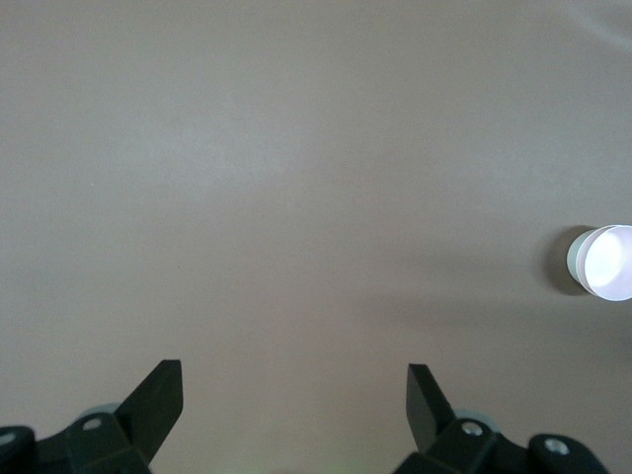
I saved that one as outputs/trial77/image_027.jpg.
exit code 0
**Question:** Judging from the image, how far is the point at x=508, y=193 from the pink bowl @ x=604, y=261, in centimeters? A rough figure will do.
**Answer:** 19

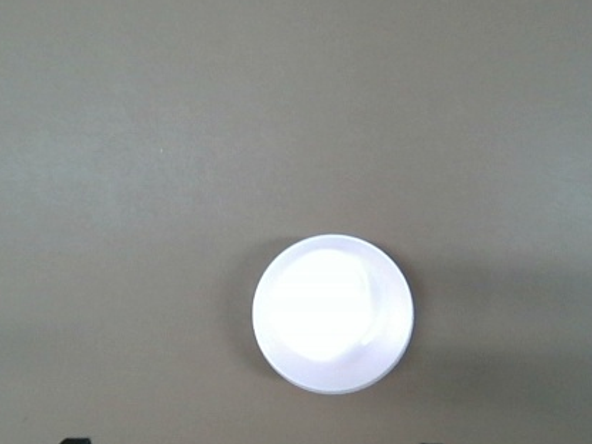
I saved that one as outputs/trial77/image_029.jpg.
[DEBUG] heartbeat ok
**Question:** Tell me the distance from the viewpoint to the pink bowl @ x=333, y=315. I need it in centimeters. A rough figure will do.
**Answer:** 45

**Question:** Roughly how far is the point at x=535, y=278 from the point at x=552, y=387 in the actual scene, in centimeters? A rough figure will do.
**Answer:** 9

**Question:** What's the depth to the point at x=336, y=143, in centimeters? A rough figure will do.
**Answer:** 45

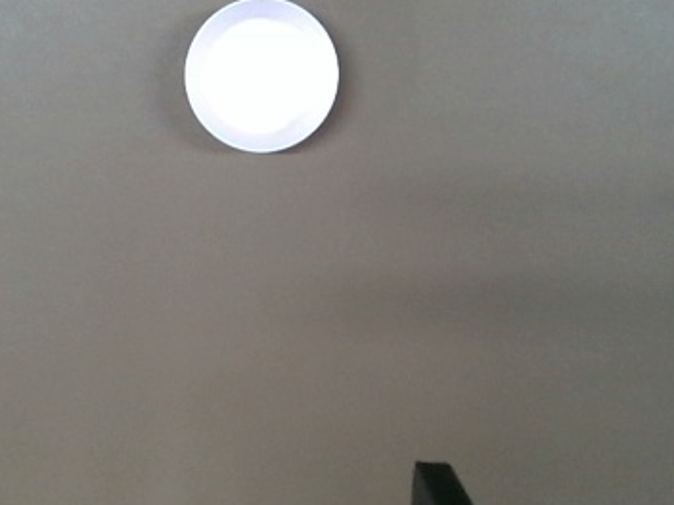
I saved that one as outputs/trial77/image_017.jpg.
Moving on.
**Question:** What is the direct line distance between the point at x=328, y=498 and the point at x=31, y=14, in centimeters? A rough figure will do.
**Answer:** 51

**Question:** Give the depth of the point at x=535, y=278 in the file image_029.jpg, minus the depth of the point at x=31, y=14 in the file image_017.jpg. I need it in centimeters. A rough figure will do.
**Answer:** -13

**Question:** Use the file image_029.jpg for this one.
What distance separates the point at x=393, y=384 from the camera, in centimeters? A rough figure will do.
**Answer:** 46

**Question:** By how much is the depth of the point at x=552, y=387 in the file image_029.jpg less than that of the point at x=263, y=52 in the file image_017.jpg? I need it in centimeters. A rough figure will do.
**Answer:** 15

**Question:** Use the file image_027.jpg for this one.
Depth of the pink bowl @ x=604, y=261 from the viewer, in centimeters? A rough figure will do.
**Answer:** 63

